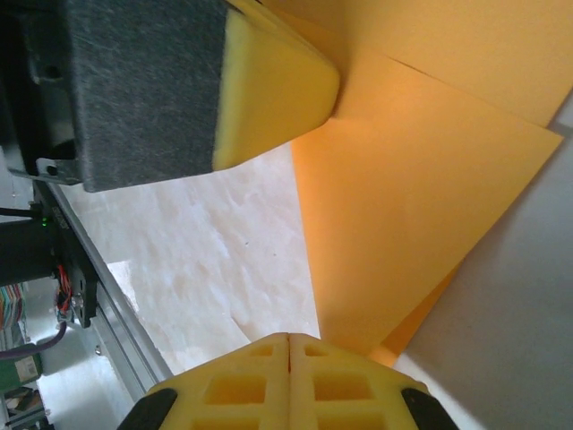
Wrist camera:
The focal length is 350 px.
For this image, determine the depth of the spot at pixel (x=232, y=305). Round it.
roughly 16 centimetres
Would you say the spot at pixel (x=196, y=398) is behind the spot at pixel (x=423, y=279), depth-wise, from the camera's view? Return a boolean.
false
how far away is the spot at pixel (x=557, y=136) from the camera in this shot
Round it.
roughly 7 centimetres
